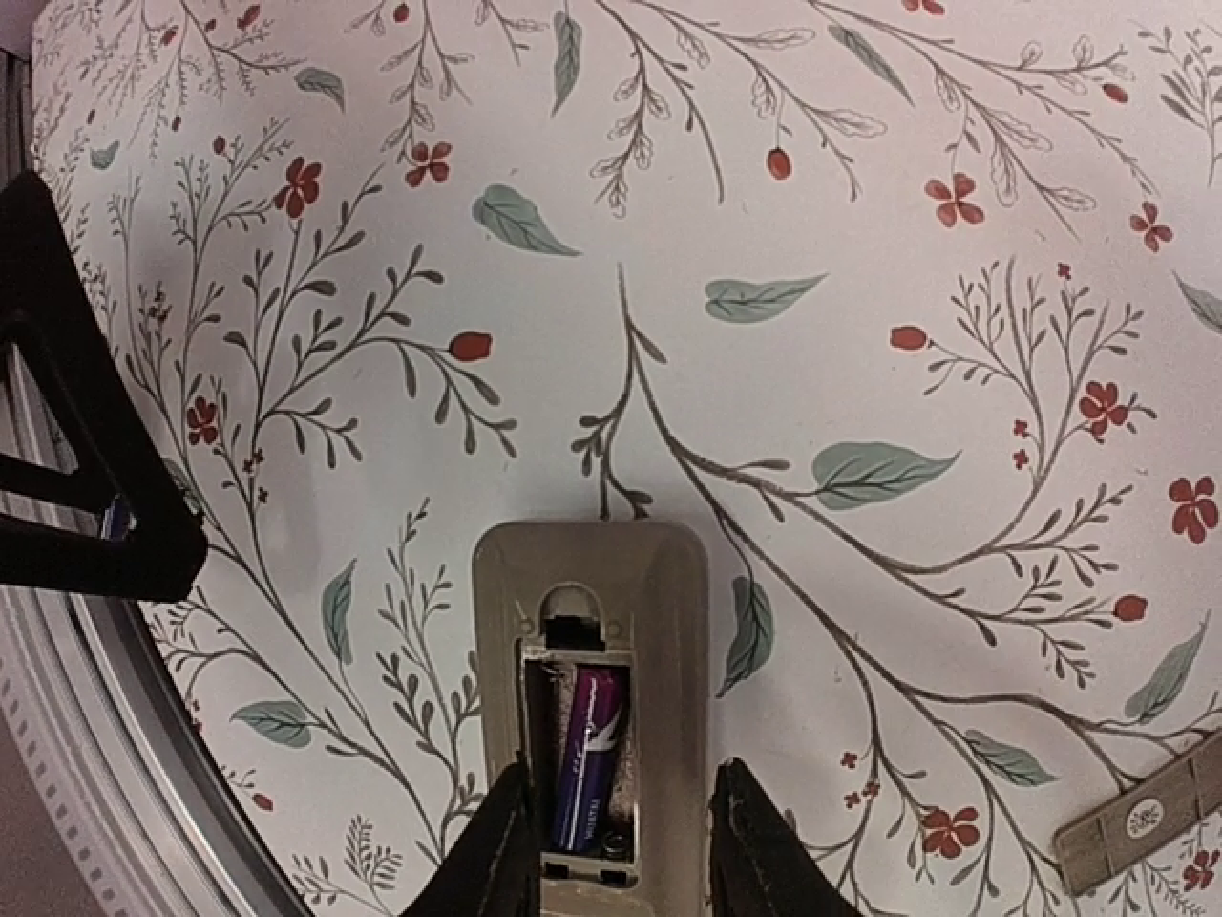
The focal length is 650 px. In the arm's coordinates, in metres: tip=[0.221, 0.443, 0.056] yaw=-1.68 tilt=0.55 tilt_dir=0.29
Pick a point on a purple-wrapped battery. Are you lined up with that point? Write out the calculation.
Purple-wrapped battery: pixel (600, 692)
Spot straight below the gripper: (651, 733)
Offset right in the image ≈ -0.011 m
Offset up in the image ≈ 0.008 m
Image right, in the arm's axes = (cos(yaw), sin(yaw)) = (cos(-1.68), sin(-1.68)) = (-0.109, -0.994)
Image up, in the arm's axes = (-sin(yaw), cos(yaw)) = (0.994, -0.109)
Move = offset right × image right + offset up × image up = -0.011 × (-0.109, -0.994) + 0.008 × (0.994, -0.109) = (0.009, 0.010) m
New position = tip + move = (0.221, 0.443) + (0.009, 0.010) = (0.230, 0.453) m
Distance to move = √(0.009² + 0.010²) = 0.013 m
Lined up (within 0.02 m)? 0.013 < 0.02, so yes
